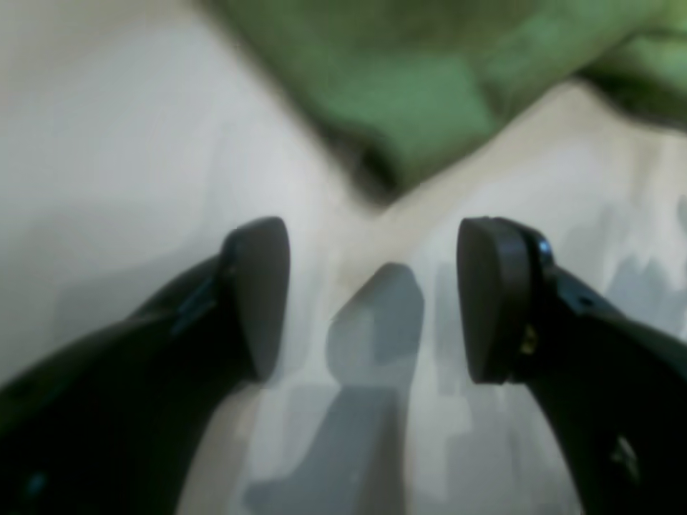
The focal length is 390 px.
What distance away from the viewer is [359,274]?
124 millimetres

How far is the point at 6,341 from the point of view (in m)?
0.094

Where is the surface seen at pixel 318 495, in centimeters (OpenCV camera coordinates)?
(-0.7, 6.8, 11.2)

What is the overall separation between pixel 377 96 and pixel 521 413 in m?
0.126

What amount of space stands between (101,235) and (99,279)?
0.011 meters

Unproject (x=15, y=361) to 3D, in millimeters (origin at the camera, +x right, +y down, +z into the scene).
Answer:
(-74, 24, 95)

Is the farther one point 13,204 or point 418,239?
point 418,239

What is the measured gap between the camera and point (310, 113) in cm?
12.5

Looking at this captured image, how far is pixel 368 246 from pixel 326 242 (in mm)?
15

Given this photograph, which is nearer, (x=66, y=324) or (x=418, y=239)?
(x=66, y=324)

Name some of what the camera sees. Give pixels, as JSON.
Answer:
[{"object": "t-shirt", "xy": [416, 106]}]

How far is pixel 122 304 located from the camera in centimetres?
10.2

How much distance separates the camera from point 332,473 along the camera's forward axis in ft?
0.373

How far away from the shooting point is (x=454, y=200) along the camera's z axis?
0.471ft

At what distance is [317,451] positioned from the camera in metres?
0.113

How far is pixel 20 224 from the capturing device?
9.7 cm

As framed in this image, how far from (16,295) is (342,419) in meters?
0.087
